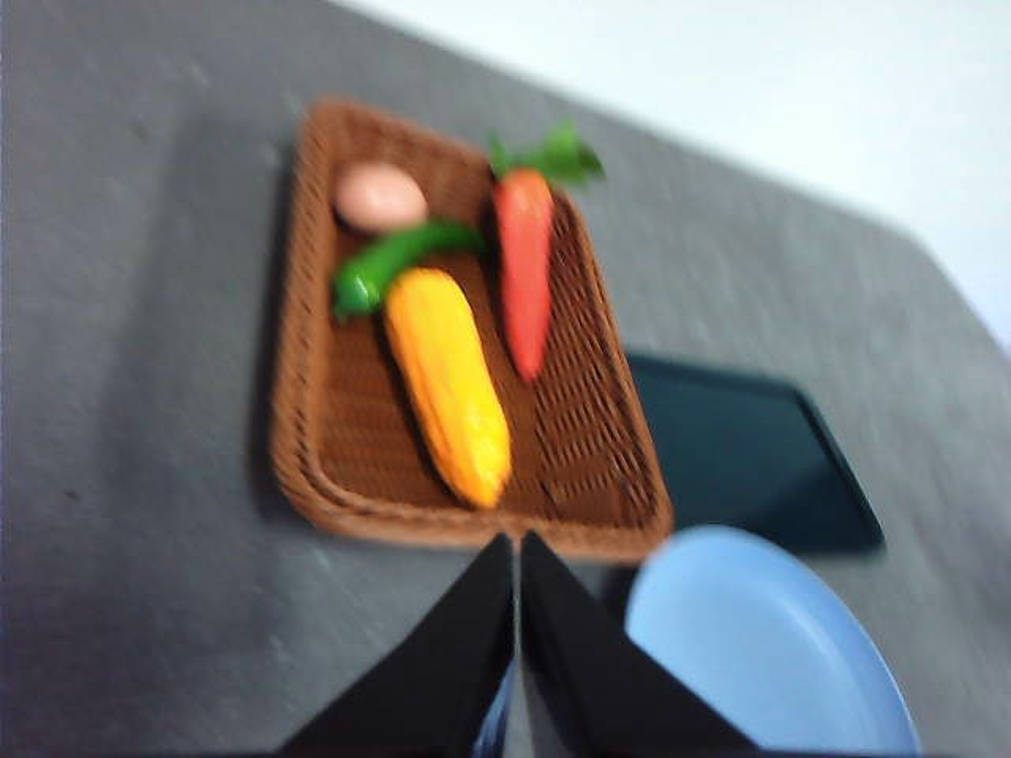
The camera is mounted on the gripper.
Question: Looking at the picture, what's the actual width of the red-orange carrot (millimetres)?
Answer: 33 millimeters

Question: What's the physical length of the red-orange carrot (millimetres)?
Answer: 138 millimeters

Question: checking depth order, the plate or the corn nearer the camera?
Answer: the corn

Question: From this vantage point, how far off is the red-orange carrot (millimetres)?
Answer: 453 millimeters

